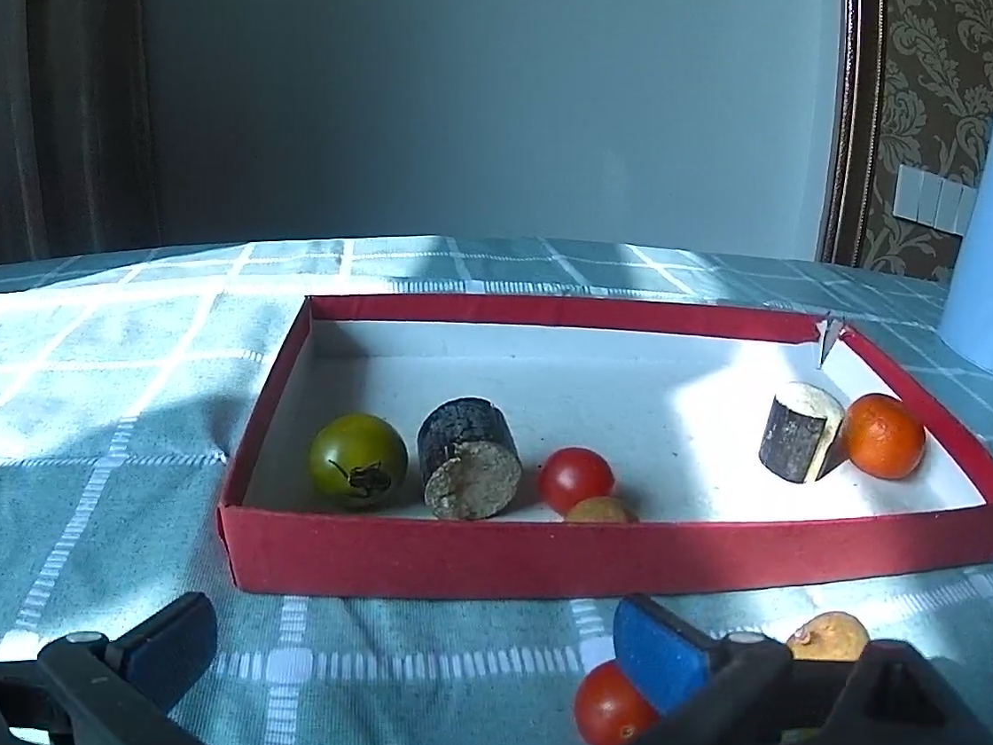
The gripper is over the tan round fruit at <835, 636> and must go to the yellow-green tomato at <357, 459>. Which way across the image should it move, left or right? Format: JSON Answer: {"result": "left"}
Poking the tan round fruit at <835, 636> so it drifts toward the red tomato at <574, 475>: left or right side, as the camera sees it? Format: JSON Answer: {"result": "right"}
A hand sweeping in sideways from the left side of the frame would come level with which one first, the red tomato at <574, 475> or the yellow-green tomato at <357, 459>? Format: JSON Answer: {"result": "the yellow-green tomato"}
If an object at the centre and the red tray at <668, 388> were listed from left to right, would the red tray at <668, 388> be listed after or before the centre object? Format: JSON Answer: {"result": "after"}
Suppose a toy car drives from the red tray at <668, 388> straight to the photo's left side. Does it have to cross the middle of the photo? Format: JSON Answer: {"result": "yes"}
